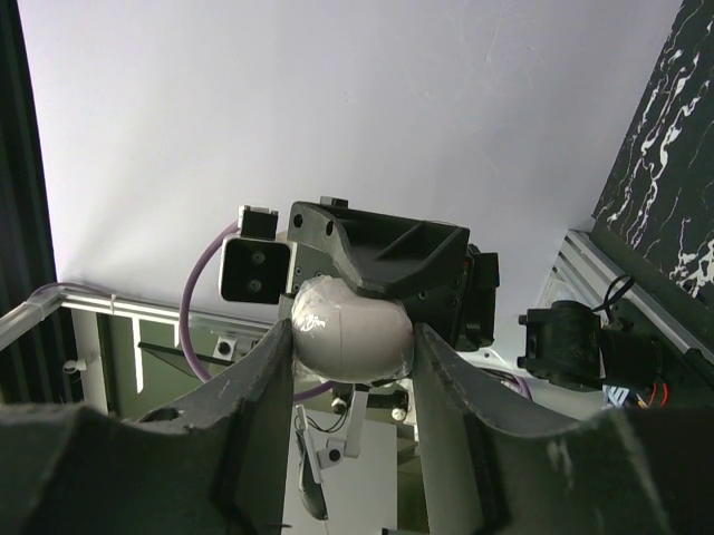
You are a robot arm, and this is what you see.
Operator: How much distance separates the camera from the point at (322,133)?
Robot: 700mm.
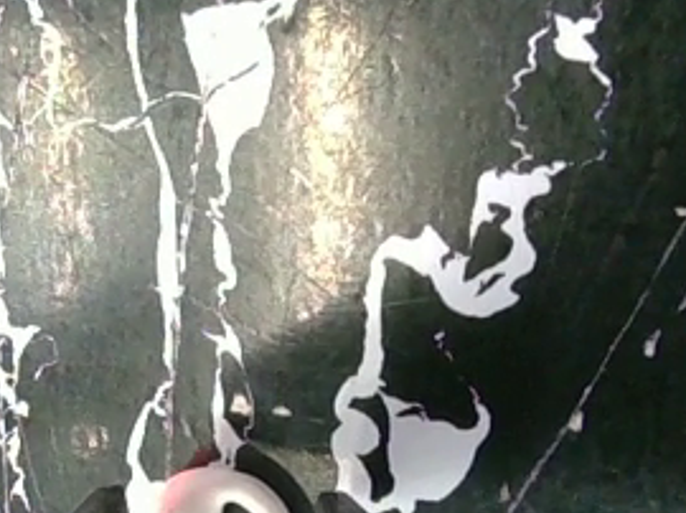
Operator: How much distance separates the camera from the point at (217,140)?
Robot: 145mm.
